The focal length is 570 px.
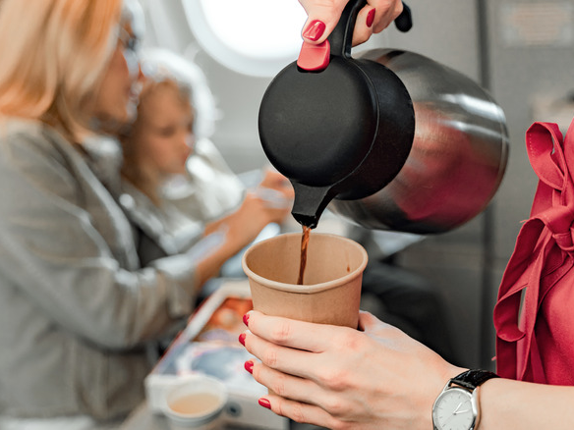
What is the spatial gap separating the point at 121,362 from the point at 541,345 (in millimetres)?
941

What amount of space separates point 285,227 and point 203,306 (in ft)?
2.26

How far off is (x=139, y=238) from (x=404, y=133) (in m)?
1.10

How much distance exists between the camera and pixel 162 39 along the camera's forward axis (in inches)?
97.2

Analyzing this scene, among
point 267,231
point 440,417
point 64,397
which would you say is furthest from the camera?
point 267,231

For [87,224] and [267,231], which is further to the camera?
[267,231]

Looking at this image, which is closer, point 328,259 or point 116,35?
point 328,259

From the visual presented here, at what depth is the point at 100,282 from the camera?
3.78ft

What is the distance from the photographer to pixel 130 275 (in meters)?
1.25

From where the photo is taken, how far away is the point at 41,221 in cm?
108

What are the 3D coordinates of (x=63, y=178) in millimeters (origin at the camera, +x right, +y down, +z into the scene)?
(-435, -72, 1139)

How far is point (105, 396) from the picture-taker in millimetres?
1217

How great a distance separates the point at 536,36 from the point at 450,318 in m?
0.92

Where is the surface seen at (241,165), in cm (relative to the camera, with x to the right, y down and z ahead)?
(-21, -23, 263)

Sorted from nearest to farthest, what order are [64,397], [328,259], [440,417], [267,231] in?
[440,417]
[328,259]
[64,397]
[267,231]

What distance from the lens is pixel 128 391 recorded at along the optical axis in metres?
1.27

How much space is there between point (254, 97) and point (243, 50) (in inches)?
7.7

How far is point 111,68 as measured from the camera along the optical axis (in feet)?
4.36

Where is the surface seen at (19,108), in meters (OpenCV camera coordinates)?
(-0.55, -0.22, 1.20)

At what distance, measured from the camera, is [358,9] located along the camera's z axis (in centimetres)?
56

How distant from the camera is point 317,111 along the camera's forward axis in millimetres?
497

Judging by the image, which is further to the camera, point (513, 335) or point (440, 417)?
point (513, 335)

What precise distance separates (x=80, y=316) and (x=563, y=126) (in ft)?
4.04
